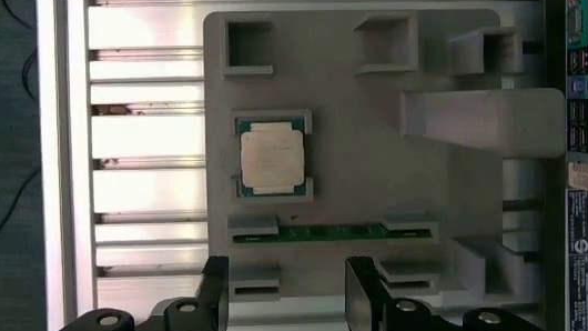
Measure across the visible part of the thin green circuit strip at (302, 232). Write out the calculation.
Physical size ≈ 13.3 cm
Edges: (234, 235), (427, 229)
Size in the image = sqrt((427 - 234)^2 + (235 - 229)^2) = 193 px
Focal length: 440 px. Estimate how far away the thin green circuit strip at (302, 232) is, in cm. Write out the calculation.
Distance = focal length * physical size / size in the image = 440 * 13.3 / 193 = 30.3 cm
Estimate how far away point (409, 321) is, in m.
0.104
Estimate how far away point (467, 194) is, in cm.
32.3
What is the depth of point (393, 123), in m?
0.320
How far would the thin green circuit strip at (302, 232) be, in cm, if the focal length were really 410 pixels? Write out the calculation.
Distance = focal length * physical size / size in the image = 410 * 13.3 / 193 = 28.3 cm
